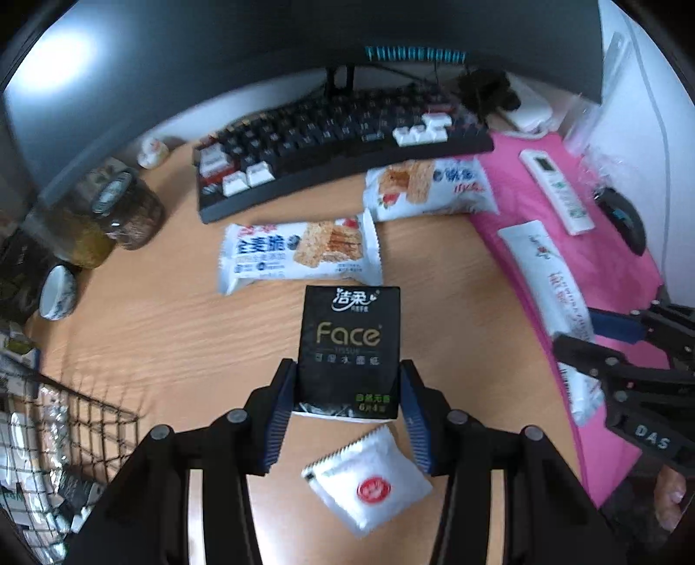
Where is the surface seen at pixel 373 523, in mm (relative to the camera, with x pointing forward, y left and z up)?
(126, -19, -148)

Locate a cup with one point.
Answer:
(57, 293)

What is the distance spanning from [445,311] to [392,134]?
6.47 inches

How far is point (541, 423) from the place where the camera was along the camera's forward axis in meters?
0.143

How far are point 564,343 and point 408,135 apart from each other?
20.8 cm

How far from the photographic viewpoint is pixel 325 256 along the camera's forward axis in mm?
167

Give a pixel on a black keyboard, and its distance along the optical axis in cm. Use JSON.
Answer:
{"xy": [339, 139], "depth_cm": 20.8}

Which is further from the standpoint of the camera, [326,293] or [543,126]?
[543,126]

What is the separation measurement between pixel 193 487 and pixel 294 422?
101 millimetres

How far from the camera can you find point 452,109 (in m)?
0.222

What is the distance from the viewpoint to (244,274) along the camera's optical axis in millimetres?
165

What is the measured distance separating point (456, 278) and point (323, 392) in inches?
5.24

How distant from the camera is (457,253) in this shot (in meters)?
0.194

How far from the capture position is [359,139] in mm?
209

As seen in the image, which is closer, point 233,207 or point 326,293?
point 326,293

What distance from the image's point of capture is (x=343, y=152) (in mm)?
208

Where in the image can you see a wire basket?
(52, 447)

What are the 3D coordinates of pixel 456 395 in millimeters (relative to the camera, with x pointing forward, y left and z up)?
(157, -74, -66)

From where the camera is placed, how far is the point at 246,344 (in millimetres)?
174

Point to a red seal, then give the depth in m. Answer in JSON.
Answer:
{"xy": [369, 484], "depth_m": 0.135}

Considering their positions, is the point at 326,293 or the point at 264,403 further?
the point at 326,293
